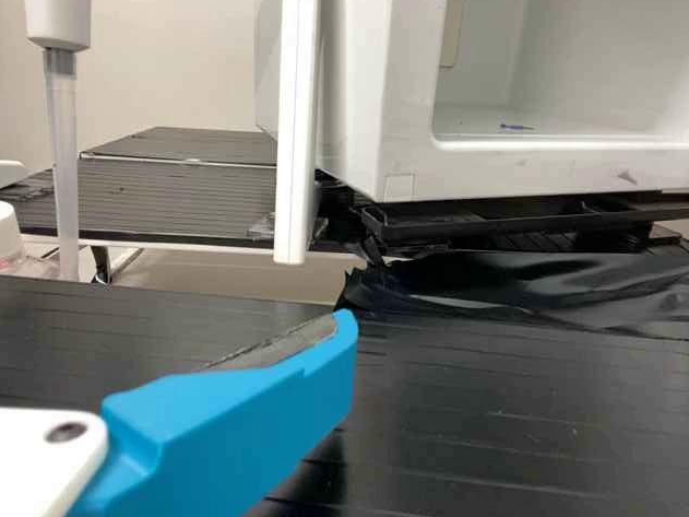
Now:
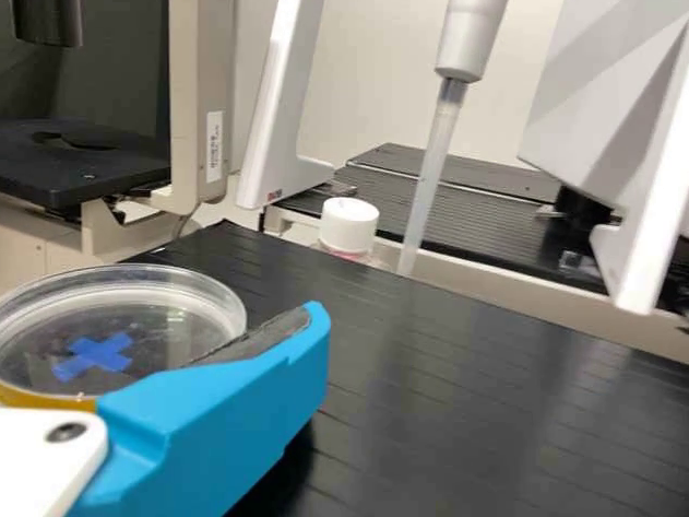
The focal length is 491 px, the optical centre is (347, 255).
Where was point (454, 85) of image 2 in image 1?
[58, 56]
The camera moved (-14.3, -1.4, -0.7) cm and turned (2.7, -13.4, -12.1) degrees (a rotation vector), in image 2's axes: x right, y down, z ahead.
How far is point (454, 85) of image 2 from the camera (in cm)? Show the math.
Match in image 1: (58, 56)
Lens distortion: small
Corrected for the turn = (58, 56) rotated by (-2.7, 13.4, 12.1) degrees = (238, 60)
Disparity in x = 238 − 454 = -216 px
Pixels from centre = 238 − 347 = -109 px
Depth = (focal length × move right − pixels from centre × move ahead) ÷ disparity = (491 × (-14.3) − (-109) × (-0.7)) ÷ (-216) = (-7021.3 − 76.3) ÷ (-216) = -7097.6 ÷ (-216) = 32.9 cm
